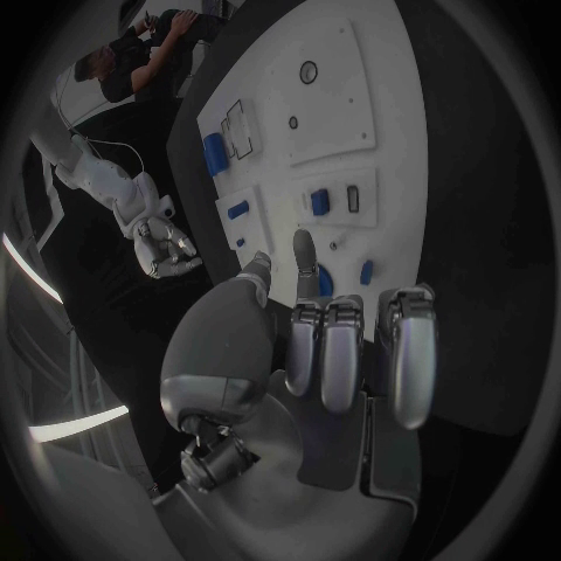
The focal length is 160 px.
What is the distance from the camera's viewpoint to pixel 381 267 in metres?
0.169

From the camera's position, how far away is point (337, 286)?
23.0 centimetres

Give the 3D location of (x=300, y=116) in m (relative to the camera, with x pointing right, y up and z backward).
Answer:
(0.021, 0.148, -0.138)

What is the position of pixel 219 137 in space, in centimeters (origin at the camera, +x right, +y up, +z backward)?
(-11.5, 21.2, -22.9)

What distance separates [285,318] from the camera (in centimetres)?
37.2

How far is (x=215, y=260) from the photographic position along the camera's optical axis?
0.540 meters

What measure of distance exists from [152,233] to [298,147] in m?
0.278

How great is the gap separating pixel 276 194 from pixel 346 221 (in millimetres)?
114

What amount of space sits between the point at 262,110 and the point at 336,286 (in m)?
0.234

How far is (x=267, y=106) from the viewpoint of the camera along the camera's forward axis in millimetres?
161

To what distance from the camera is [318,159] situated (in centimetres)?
16.1

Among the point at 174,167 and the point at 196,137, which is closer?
the point at 196,137

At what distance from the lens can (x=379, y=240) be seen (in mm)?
158

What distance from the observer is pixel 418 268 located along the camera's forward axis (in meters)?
0.138

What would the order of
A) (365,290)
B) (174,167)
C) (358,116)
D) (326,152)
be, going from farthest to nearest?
(174,167), (365,290), (326,152), (358,116)

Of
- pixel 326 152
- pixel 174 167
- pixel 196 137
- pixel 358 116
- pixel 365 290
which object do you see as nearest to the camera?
pixel 358 116

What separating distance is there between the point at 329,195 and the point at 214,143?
222 millimetres

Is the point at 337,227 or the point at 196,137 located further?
the point at 196,137

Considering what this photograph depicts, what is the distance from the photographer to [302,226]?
0.735 feet

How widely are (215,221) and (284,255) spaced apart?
0.834 feet

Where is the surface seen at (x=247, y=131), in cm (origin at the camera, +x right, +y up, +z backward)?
(-4.9, 17.0, -18.1)

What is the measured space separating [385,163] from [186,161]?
530 millimetres
